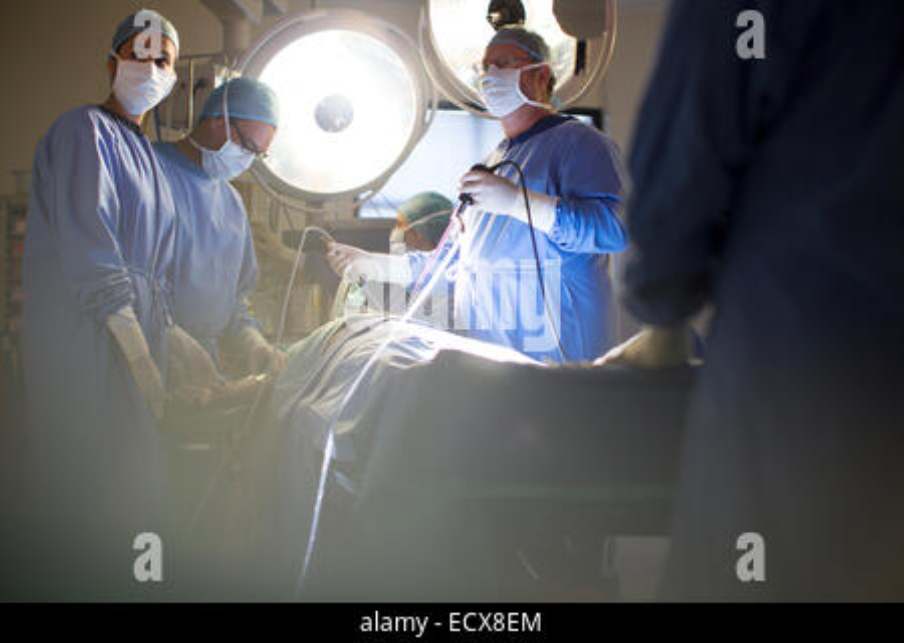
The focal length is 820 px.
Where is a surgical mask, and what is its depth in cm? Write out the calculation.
Pixel: (505, 91)
Edges: (481, 91), (547, 103)
Span in the image = sqrt((547 - 481)^2 + (103 - 91)^2) = 67 px
True span ≈ 19.6 cm
Depth = focal length * true span / span in the image = 820 * 19.6 / 67 = 239.9 cm
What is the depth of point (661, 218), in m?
1.304
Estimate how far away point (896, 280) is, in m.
1.263
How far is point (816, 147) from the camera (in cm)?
128.5
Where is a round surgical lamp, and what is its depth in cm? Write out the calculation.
Pixel: (338, 105)
Edges: (324, 207), (352, 11)
Span in the image = sqrt((352 - 324)^2 + (207 - 11)^2) = 198 px
True span ≈ 60.5 cm
Depth = focal length * true span / span in the image = 820 * 60.5 / 198 = 250.6 cm
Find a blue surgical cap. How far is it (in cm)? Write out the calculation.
Pixel: (244, 101)
Edges: (207, 99), (278, 103)
Span in the image = sqrt((278 - 207)^2 + (103 - 99)^2) = 71 px
True span ≈ 19.7 cm
Depth = focal length * true span / span in the image = 820 * 19.7 / 71 = 227.5 cm
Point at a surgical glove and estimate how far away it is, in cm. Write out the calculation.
Pixel: (139, 358)
Edges: (119, 310), (161, 416)
Span in the image = sqrt((161 - 119)^2 + (416 - 310)^2) = 114 px
True span ≈ 26.9 cm
Depth = focal length * true span / span in the image = 820 * 26.9 / 114 = 193.5 cm
